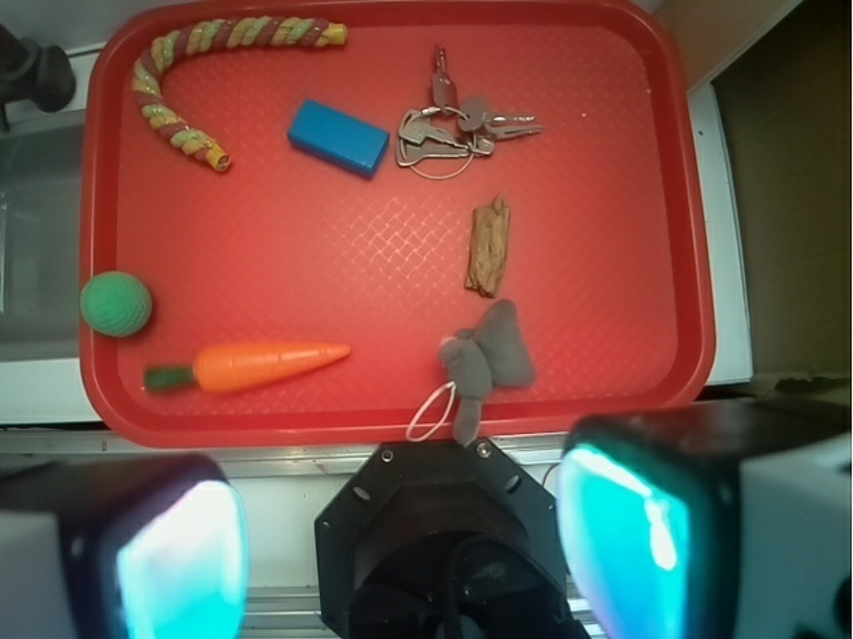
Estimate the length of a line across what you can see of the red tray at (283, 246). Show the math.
Actual size ≈ 40.7 cm
Edges: (83, 227), (701, 213)
Apparent size = √((701 - 83)² + (227 - 213)²) = 618 px
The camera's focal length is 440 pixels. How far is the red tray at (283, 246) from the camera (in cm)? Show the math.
Depth = focal length · actual size / apparent size = 440 · 40.7 / 618 = 29.0 cm
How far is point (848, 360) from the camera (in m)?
0.226
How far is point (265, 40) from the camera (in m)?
0.284
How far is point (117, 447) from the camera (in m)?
0.277
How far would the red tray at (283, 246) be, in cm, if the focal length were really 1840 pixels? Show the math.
Depth = focal length · actual size / apparent size = 1840 · 40.7 / 618 = 121.2 cm
